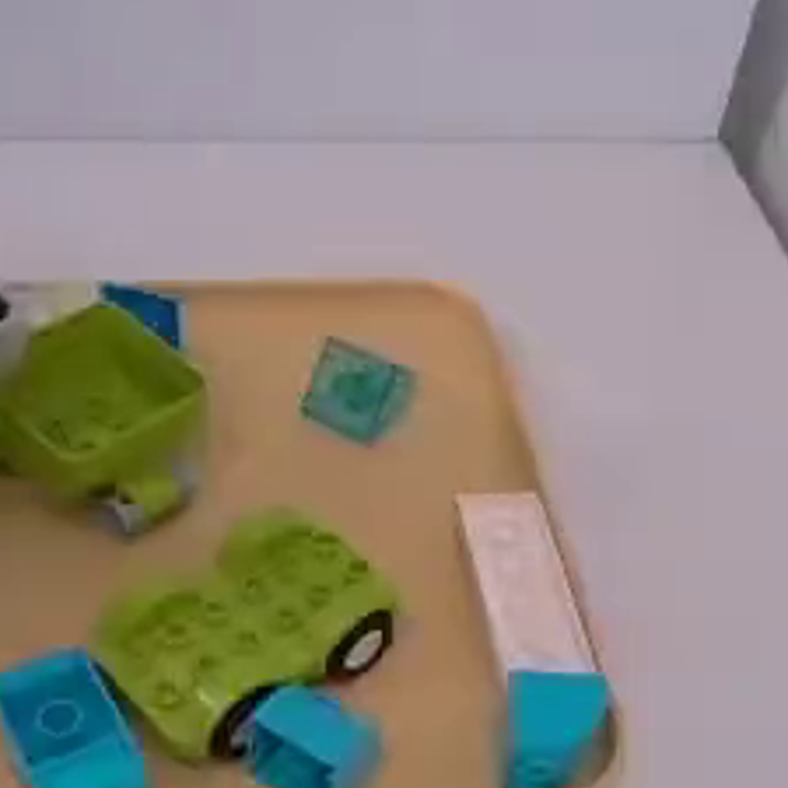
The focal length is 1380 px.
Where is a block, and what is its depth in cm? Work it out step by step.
Pixel: (358, 397)
Endpoints: (314, 376), (401, 412)
Apparent size = sqrt((401 - 314)^2 + (412 - 376)^2) = 94 px
Actual size: about 3.8 cm
Distance from the camera = focal length * actual size / apparent size = 1380 * 3.8 / 94 = 55.8 cm
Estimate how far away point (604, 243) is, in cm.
66.3
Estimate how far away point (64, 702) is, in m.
0.413
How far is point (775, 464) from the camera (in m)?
0.568
